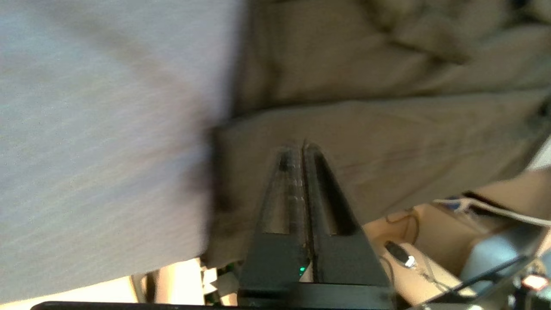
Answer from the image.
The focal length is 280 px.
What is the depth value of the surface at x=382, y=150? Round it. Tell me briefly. The camera is 22 centimeters from the surface at x=382, y=150.
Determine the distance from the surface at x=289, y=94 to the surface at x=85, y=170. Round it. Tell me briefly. Approximately 11 centimeters.
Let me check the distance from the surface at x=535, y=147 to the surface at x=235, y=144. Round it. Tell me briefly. About 46 centimeters, straight-line.
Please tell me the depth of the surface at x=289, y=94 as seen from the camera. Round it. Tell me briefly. It's roughly 16 centimeters from the lens.
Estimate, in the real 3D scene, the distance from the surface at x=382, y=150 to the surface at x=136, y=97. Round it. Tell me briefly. Around 18 centimeters.
